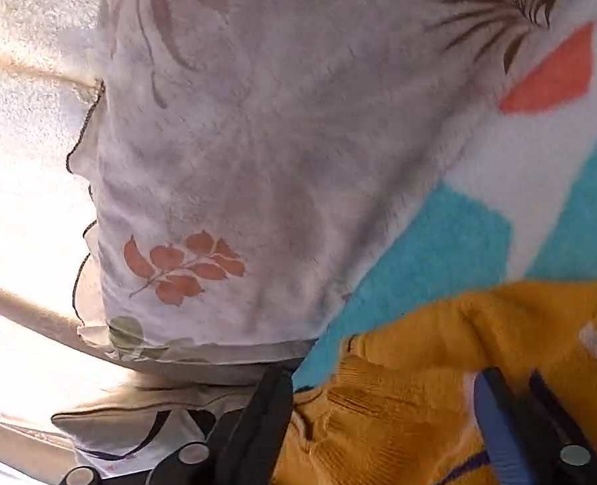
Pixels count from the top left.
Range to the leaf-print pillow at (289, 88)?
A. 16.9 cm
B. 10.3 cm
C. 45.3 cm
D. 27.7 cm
A
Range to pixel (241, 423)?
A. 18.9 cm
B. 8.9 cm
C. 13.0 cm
B
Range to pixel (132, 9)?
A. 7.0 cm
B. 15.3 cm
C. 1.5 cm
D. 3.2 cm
B
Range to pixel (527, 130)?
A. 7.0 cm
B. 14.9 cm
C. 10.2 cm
B
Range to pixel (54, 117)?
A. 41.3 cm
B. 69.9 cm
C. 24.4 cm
C
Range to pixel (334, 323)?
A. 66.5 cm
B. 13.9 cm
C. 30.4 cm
C
